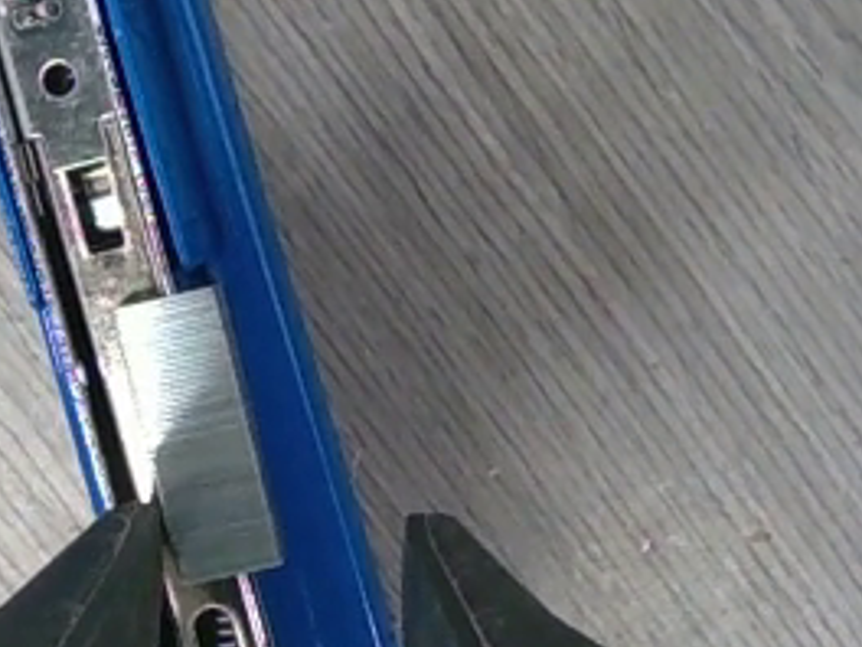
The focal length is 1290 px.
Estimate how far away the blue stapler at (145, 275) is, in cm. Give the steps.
True size ≈ 3.1 cm
Edges: (36, 310), (276, 235)
Size in the image = √((276 − 36)² + (310 − 235)²) = 251 px
Distance = focal length × true size ÷ size in the image = 1290 × 3.1 ÷ 251 = 15.9 cm
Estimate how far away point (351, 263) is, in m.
0.176
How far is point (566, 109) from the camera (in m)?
0.169
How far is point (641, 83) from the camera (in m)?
0.168
